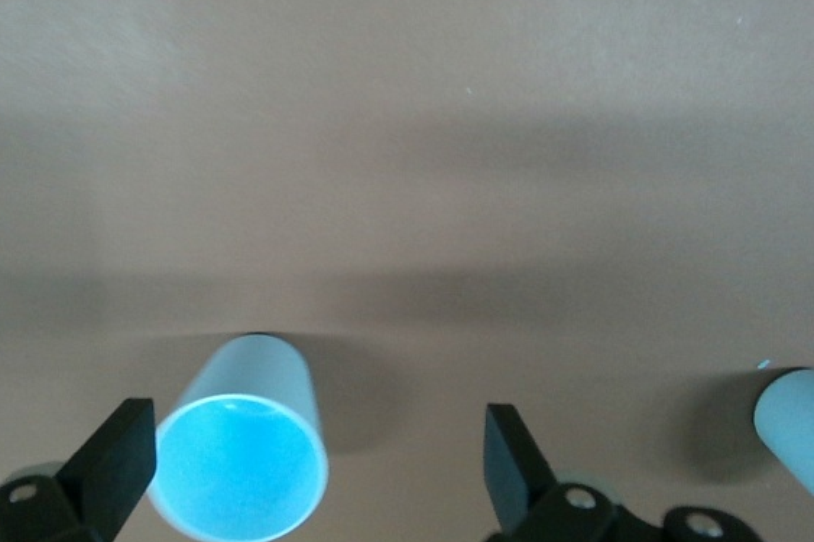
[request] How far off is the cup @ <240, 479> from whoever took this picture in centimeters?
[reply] approx. 28.2 centimeters
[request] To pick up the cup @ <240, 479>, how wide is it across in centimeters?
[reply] approx. 7.5 centimeters
